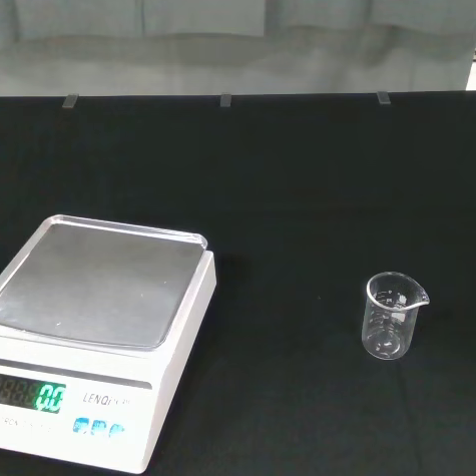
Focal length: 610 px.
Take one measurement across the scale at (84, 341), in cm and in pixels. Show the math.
True size: about 24.8 cm
Edge pixels: (40, 456), (119, 224)
Size in the image = sqrt((119 - 40)^2 + (456 - 224)^2) = 245 px
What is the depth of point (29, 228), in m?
0.772
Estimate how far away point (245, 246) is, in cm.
75.3
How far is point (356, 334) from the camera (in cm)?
64.9
